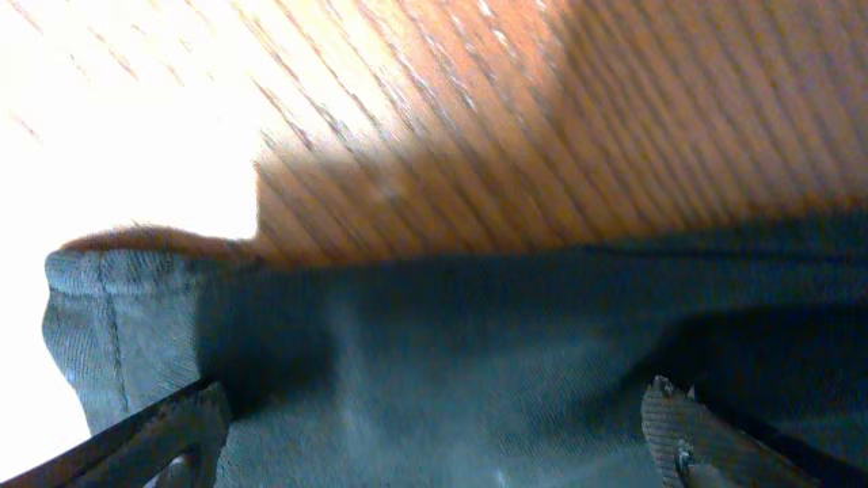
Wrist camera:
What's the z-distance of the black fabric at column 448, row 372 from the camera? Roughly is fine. Around 4 inches.
